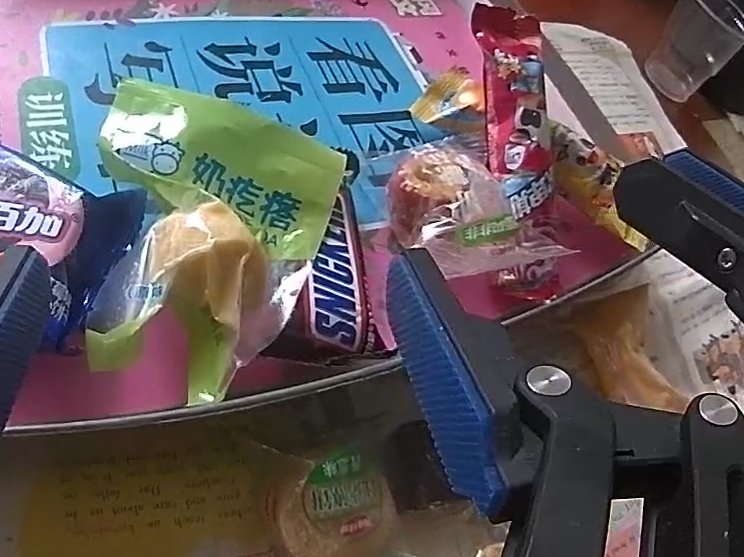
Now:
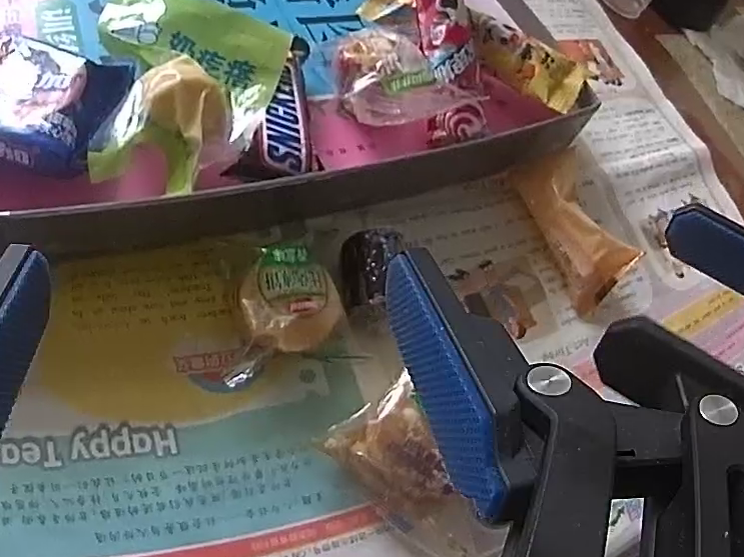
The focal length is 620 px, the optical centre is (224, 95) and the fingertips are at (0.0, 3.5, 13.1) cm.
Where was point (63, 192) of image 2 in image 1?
[50, 370]
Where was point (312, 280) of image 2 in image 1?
[365, 492]
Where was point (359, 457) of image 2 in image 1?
out of view
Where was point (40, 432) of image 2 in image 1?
out of view
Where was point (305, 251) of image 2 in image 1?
[360, 456]
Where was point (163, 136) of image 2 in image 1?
[186, 312]
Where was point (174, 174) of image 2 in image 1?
[199, 364]
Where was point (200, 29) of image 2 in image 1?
[232, 149]
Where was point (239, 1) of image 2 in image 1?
[271, 91]
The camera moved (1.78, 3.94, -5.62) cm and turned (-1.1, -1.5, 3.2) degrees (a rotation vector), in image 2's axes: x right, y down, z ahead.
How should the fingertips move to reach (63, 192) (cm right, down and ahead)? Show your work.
Match in image 1: (50, 370)
Lens distortion: too large to triangulate
Depth: about 20.9 cm
Right of the camera: about -5.6 cm
Down from the camera: about 3.4 cm
From the fingertips = (right, down, depth) - fingertips = (-5.6, 3.4, 20.9) - (0.0, 3.5, 13.1) = (-5.6, -0.1, 7.8) cm
If I closed now, would that point be between the fingertips? no
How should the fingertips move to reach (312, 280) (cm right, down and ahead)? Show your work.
Match in image 1: (365, 492)
Lens distortion: too large to triangulate
Depth: about 19.1 cm
Right of the camera: about 2.8 cm
Down from the camera: about 5.9 cm
From the fingertips = (right, down, depth) - fingertips = (2.8, 5.9, 19.1) - (0.0, 3.5, 13.1) = (2.8, 2.4, 6.0) cm
If I closed now, would that point be between the fingertips? no
